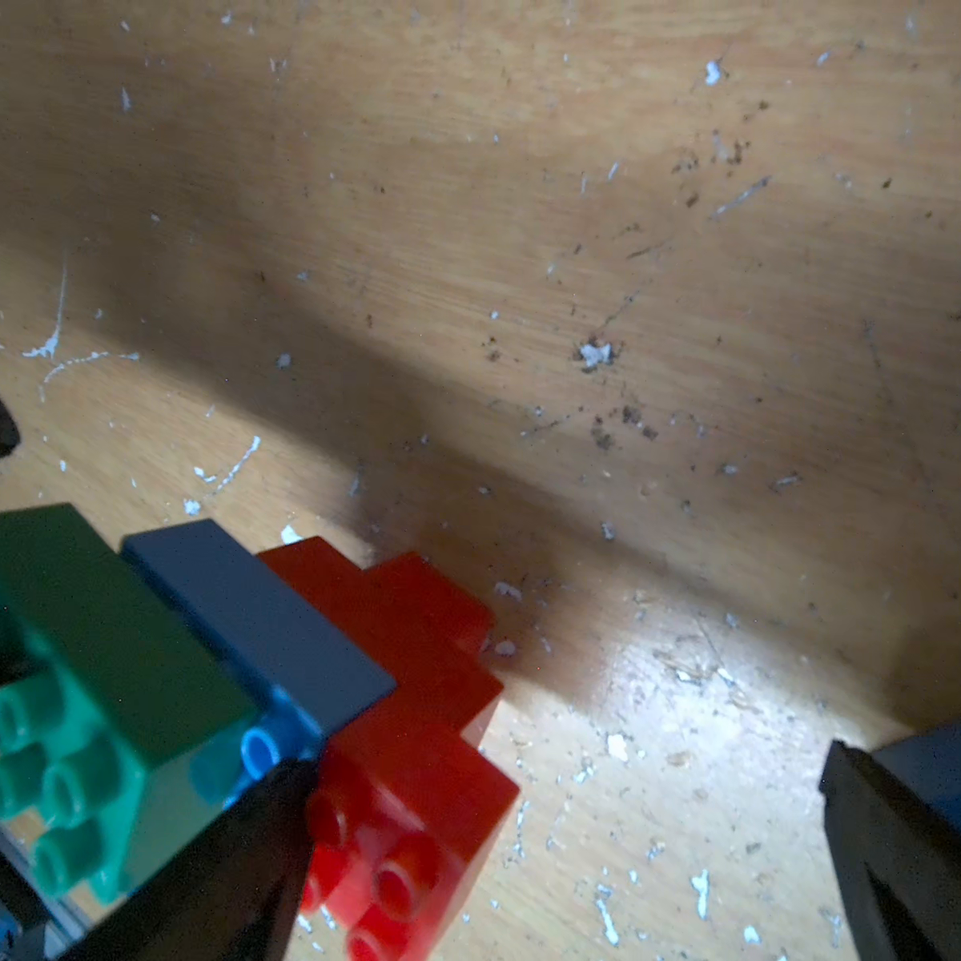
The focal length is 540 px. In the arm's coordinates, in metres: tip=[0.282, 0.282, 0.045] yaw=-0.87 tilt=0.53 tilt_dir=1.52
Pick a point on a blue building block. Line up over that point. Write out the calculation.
Blue building block: at (311, 678)
Where the gripper would land: (621, 685)
Error right in the image ~ -0.041 m
Error up in the image ~ 0.016 m
Image right, in the arm's axes = (cos(yaw), sin(yaw)) = (cos(-0.87), sin(-0.87)) = (0.645, -0.764)
Image up, in the arm's axes = (-sin(yaw), cos(yaw)) = (0.764, 0.645)
Move = error right * image right + error up * image up = -0.041 * (0.645, -0.764) + 0.016 * (0.764, 0.645) = (-0.014, 0.042) m
New position = tip + move = (0.282, 0.282) + (-0.014, 0.042) = (0.268, 0.324) m
Length of the move = sqrt((-0.014)**2 + 0.042**2) = 0.044 m
Lined up to begin with (within 0.02 m)? 0.044 >= 0.02, so no
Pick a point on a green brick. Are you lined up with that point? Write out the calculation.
Green brick: at (118, 729)
Where the gripper would land: (621, 685)
Error right in the image ~ -0.054 m
Error up in the image ~ 0.017 m (measured parallel to the ground, though from here the point appears below the landing spot)
Image right, in the arm's axes = (cos(yaw), sin(yaw)) = (cos(-0.87), sin(-0.87)) = (0.645, -0.764)
Image up, in the arm's axes = (-sin(yaw), cos(yaw)) = (0.764, 0.645)
Move = error right * image right + error up * image up = -0.054 * (0.645, -0.764) + 0.017 * (0.764, 0.645) = (-0.022, 0.052) m
New position = tip + move = (0.282, 0.282) + (-0.022, 0.052) = (0.260, 0.334) m
Length of the move = sqrt((-0.022)**2 + 0.052**2) = 0.056 m
Lined up (within 0.02 m)? 0.056 >= 0.02, so no
